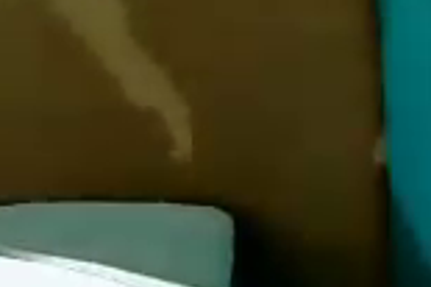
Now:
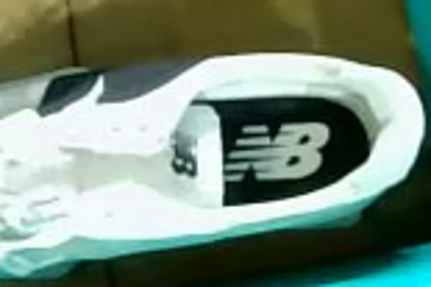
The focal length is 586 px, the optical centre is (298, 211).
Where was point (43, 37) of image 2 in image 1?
out of view
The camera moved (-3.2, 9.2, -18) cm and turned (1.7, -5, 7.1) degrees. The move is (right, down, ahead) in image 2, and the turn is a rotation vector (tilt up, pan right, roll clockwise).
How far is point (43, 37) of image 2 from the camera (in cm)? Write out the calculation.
Match in image 1: out of view, so can't triangulate
Depth by eye ≈ 32.4 cm
